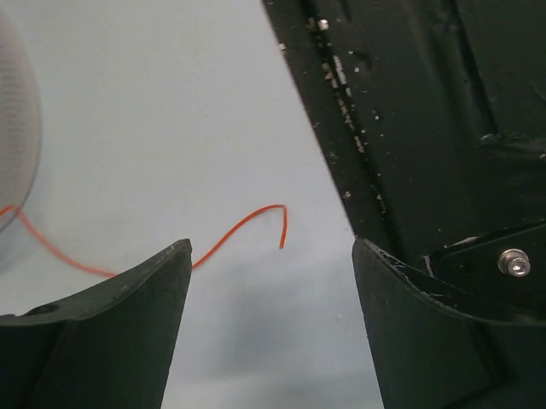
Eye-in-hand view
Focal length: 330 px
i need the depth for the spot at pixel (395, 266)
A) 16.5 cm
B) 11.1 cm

B)

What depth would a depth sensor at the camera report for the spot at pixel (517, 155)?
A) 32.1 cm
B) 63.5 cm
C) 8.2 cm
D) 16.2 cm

D)

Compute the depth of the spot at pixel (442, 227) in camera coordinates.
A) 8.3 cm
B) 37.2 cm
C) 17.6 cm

C)

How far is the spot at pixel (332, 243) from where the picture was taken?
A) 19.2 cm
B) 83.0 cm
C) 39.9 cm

A)

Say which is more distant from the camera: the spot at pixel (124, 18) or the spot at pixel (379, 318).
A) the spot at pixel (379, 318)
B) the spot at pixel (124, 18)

B)

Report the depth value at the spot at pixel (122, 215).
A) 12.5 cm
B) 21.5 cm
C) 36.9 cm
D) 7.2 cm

B)

